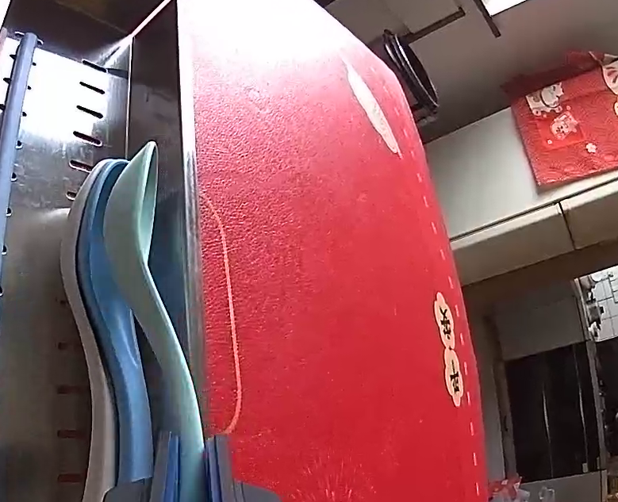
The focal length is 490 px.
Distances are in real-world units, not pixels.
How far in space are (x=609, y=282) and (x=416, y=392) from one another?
3824mm

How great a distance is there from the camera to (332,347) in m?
0.298

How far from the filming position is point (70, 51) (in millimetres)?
207

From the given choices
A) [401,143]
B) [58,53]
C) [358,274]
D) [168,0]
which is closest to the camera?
[58,53]

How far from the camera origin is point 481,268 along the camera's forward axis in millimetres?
1998

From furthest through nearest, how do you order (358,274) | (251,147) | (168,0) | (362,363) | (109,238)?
1. (358,274)
2. (362,363)
3. (251,147)
4. (168,0)
5. (109,238)

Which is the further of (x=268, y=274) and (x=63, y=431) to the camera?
(x=268, y=274)

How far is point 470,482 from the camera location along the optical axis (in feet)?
1.437

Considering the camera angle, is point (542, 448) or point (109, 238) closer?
point (109, 238)

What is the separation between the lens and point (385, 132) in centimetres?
53.1

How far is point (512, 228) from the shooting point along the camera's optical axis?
1.659 meters

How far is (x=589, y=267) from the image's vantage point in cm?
203.6

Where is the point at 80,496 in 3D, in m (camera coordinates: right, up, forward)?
(-0.076, -0.084, 0.139)

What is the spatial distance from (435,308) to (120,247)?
39.1 centimetres

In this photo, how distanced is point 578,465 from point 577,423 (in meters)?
0.290

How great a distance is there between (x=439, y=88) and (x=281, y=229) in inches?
68.29

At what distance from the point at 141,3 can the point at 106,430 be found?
215mm

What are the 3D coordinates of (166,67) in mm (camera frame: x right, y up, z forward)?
(-62, 88, 212)

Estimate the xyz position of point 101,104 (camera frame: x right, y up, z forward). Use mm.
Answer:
(-94, 73, 211)

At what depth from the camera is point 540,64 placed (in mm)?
1738

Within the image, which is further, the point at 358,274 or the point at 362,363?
the point at 358,274

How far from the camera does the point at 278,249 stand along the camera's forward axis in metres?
0.285

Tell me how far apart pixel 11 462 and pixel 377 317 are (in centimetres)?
27.8
